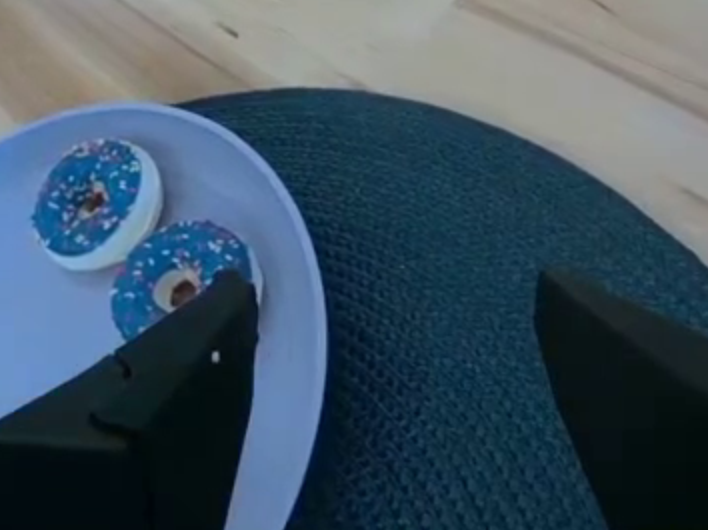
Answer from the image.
object width the small donut near x=97, y=213: 47 mm
